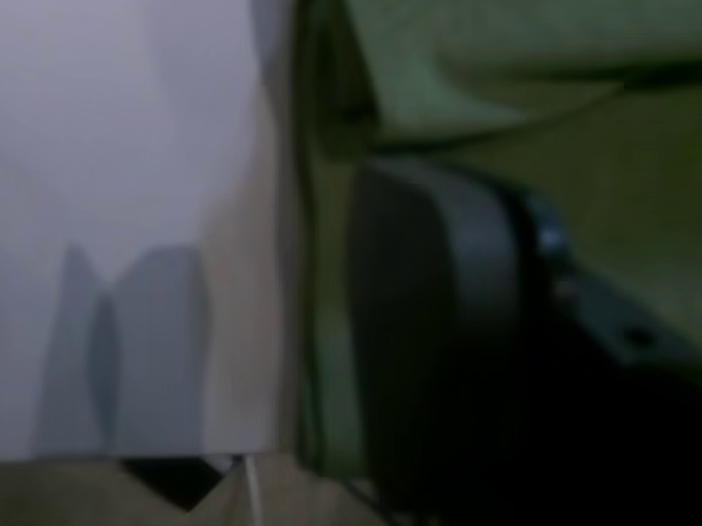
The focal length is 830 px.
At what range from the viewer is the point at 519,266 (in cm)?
8.7

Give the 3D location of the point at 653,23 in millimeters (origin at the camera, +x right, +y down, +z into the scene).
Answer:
(56, -46, 177)

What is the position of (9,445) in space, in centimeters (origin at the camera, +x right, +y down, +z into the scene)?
(-7.9, 4.3, 18.2)

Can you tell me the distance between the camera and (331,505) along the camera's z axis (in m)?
1.034

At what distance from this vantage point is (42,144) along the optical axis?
17.3cm

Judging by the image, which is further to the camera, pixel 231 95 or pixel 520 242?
pixel 231 95

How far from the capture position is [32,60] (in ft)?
0.555

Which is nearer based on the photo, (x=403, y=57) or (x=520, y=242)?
(x=520, y=242)

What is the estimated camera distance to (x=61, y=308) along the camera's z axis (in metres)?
0.179

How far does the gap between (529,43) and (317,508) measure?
3.052ft

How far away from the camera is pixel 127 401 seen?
0.607 ft

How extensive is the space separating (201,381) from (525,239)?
4.54 inches

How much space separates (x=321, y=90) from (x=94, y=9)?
5.2 centimetres

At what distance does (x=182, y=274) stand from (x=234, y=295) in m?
0.013

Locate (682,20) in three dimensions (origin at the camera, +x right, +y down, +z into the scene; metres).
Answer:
(0.061, -0.046, 0.177)

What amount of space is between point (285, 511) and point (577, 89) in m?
0.920

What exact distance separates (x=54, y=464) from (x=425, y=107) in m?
0.114

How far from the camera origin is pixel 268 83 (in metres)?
0.179

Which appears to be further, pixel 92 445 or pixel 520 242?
pixel 92 445

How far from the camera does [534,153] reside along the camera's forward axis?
0.625 feet

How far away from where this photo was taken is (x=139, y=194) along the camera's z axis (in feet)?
0.584
